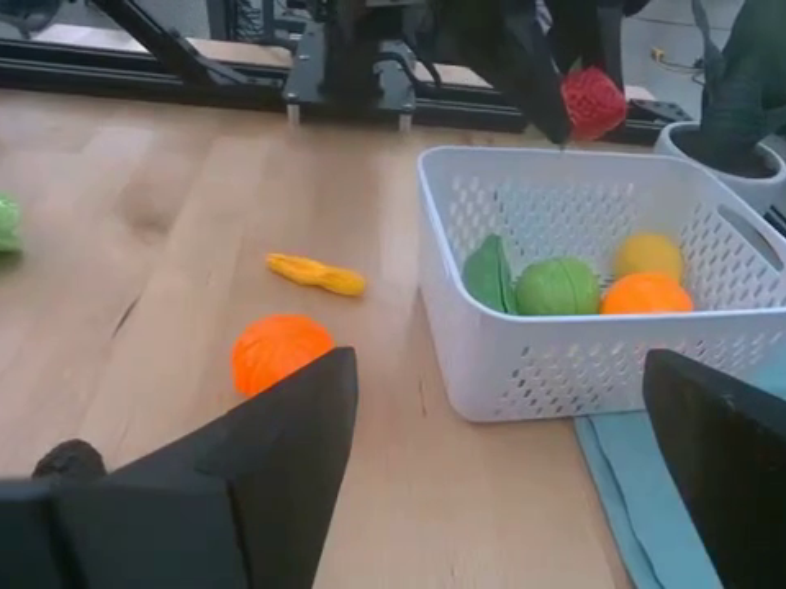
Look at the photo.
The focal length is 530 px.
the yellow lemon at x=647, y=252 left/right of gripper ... right
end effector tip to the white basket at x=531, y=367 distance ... 13.7 cm
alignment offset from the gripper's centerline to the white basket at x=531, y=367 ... right 3.0 cm, down 6.2 cm
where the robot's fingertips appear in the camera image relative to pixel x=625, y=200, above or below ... below
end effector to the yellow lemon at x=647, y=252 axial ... 23.8 cm
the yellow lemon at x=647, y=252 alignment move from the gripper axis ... right 12.4 cm, down 4.3 cm
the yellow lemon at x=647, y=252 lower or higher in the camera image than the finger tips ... higher
